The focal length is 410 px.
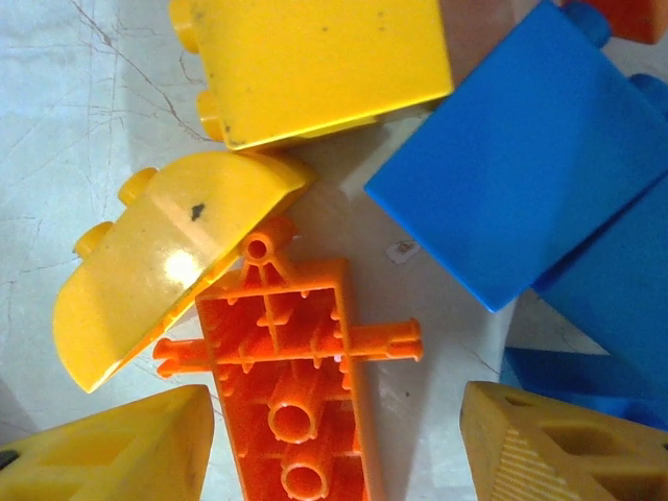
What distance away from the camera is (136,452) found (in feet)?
0.205

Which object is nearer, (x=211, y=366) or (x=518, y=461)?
(x=518, y=461)

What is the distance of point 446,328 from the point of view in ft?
0.344

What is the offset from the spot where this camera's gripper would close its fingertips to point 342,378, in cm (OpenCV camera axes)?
(0.2, -0.7, -0.1)

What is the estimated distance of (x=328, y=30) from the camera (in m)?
0.063

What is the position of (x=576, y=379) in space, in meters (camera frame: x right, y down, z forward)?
(0.055, 0.028, 0.090)

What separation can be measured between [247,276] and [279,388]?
26 mm

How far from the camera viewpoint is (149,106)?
0.334ft

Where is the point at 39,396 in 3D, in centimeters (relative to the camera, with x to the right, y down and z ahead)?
(-9.2, 4.6, 12.9)

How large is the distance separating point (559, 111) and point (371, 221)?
0.049 meters

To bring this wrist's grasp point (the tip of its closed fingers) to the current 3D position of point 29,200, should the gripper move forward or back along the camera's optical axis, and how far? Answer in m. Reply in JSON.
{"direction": "forward", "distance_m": 0.020}

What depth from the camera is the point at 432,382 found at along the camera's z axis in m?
0.109

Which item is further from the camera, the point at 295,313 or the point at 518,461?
the point at 295,313

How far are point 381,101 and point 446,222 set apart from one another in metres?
0.022

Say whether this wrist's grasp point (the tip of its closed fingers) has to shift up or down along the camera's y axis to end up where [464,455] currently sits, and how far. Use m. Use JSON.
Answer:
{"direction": "down", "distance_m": 0.021}

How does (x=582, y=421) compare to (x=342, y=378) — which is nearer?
(x=582, y=421)

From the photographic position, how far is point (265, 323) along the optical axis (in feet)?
0.276

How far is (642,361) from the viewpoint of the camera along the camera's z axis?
69mm

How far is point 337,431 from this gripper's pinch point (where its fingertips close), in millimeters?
7

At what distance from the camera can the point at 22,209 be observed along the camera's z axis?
0.373 ft

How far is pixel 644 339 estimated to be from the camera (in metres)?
0.068

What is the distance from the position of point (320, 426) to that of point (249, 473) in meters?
0.021

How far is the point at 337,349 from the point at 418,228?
0.099 ft

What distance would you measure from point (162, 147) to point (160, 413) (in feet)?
0.211

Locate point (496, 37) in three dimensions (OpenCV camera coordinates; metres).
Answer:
(0.036, -0.046, 0.088)
